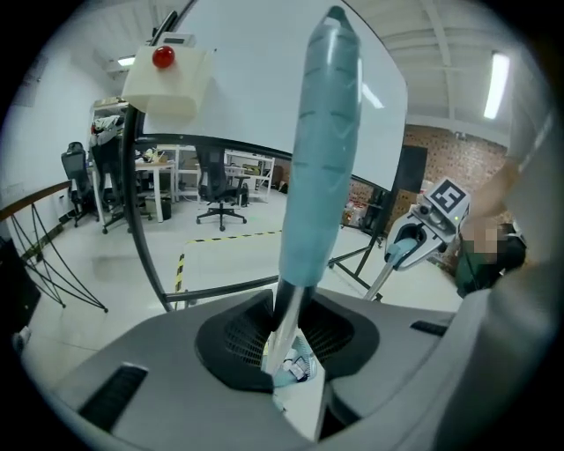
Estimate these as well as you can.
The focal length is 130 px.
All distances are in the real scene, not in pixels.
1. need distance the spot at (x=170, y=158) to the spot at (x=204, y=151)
Approx. 1.46m
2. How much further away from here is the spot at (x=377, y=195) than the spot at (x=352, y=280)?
Approx. 1.00m
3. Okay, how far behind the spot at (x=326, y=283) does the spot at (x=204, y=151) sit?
Approx. 0.20m
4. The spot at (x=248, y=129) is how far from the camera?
Approx. 0.25m
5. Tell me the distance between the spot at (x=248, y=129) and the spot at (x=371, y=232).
Approx. 2.64m
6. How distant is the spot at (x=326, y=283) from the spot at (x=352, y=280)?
Approx. 0.28m
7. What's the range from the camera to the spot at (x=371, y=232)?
Approx. 2.21m
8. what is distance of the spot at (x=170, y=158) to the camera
Approx. 1.90m
